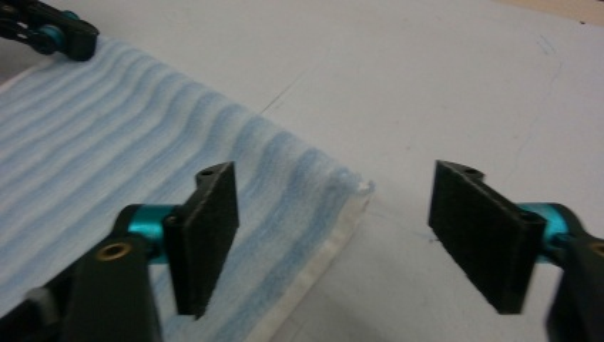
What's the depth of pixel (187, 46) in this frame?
240mm
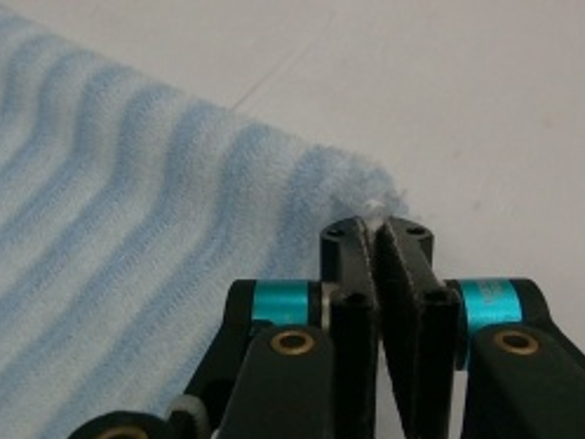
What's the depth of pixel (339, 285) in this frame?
82mm
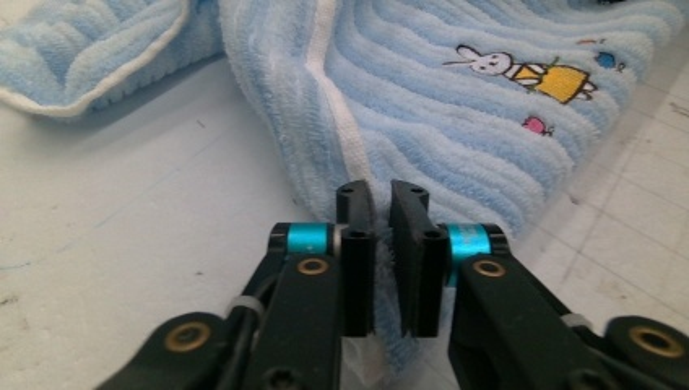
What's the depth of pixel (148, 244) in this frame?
117mm
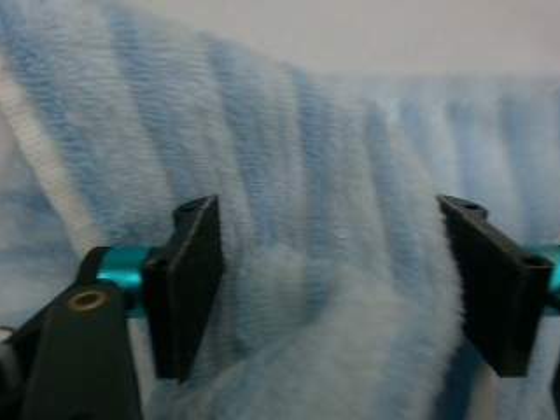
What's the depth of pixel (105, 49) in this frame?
110mm
